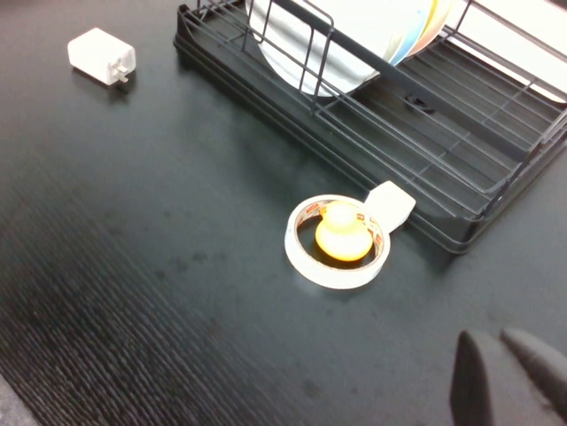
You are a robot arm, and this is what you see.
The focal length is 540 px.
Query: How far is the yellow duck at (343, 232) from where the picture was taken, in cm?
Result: Somewhere near 47.3 centimeters.
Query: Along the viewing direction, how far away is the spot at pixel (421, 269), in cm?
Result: Looks like 49.7 centimeters.
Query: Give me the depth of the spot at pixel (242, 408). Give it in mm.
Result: The depth is 389 millimeters.
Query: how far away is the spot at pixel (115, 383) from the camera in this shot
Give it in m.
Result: Depth: 0.386 meters.
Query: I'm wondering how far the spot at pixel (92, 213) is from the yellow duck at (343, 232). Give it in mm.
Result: Just about 221 millimeters.
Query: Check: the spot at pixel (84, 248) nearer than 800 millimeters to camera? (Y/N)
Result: Y
